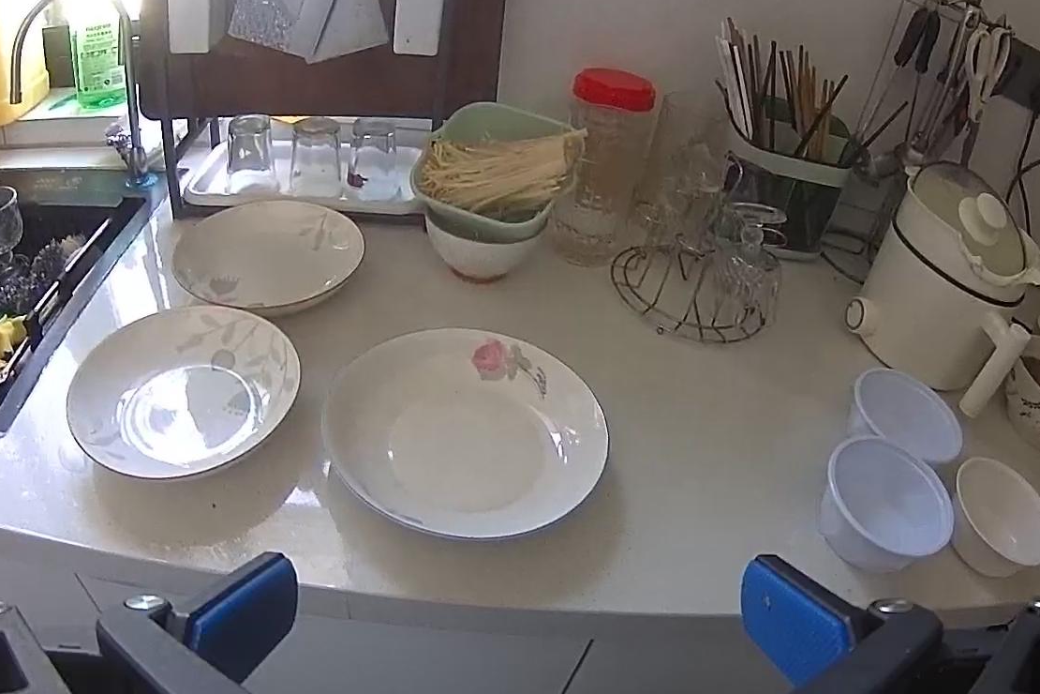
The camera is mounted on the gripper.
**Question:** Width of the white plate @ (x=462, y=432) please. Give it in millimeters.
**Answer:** 202 mm.

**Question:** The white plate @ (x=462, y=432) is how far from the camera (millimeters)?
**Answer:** 526 mm.

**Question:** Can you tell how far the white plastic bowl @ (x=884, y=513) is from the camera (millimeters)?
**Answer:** 524 mm.

